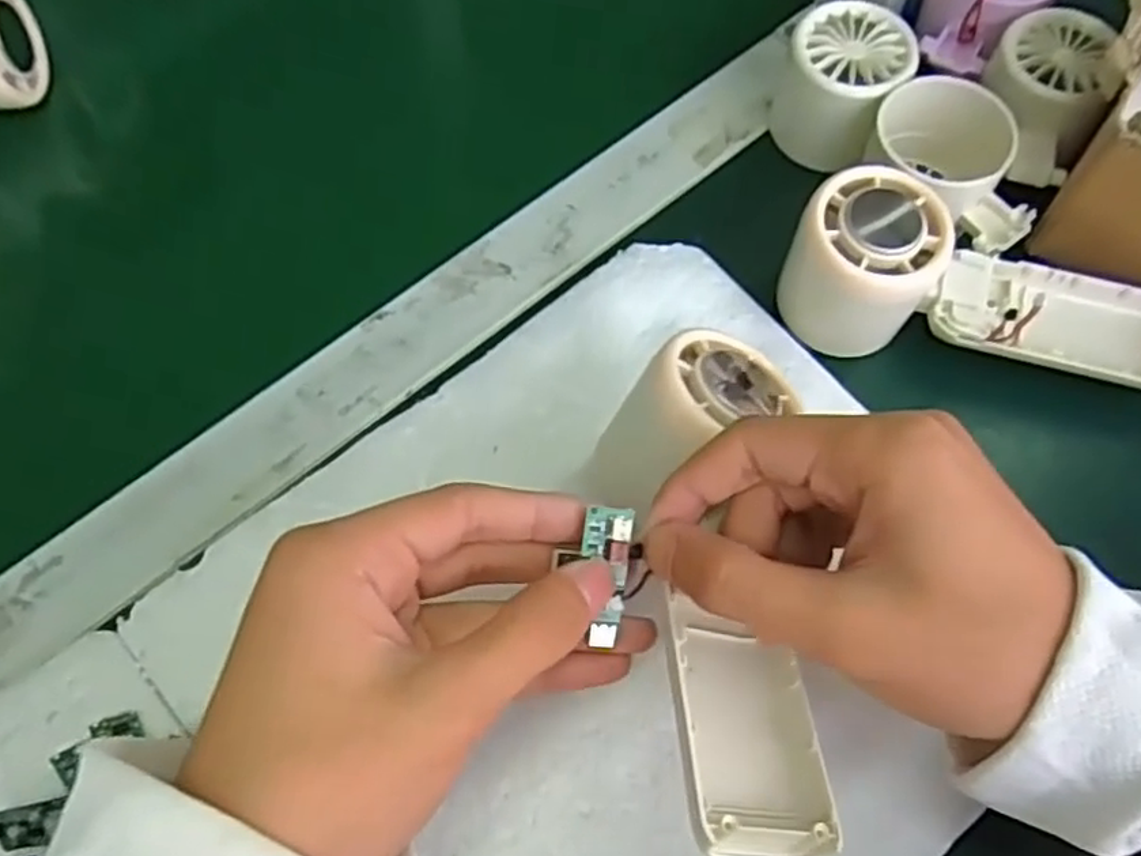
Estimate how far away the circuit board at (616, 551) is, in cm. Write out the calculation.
Opposite edges: (609, 507), (595, 649)
Actual size ≈ 4.2 cm
Size in the image = √((609 − 595)² + (649 − 507)²) = 143 px
Focal length ≈ 850 px
Depth = focal length × actual size / size in the image = 850 × 4.2 / 143 = 25.0 cm
